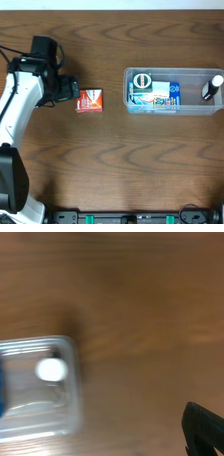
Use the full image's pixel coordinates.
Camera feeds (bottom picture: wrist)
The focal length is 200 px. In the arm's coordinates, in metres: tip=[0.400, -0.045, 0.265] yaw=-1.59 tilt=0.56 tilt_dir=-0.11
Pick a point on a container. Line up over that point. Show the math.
Container: pixel (69, 395)
Where the gripper would land: (74, 381)
Offset right in the picture ~ -0.007 m
Offset up in the picture ~ -0.026 m
Picture right, in the arm's axes = (cos(yaw), sin(yaw)) = (cos(-1.59), sin(-1.59)) = (-0.019, -1.000)
Picture up, in the arm's axes = (-sin(yaw), cos(yaw)) = (1.000, -0.019)
Move = offset right * picture right + offset up * picture up = -0.007 * (-0.019, -1.000) + (-0.026) * (1.000, -0.019) = (-0.026, 0.007) m
Goal = tip + move = (0.400, -0.045) + (-0.026, 0.007) = (0.374, -0.038) m
Distance to move = sqrt((-0.026)**2 + 0.007**2) = 0.027 m
Already lined up (within 0.02 m)? 0.027 >= 0.02, so no
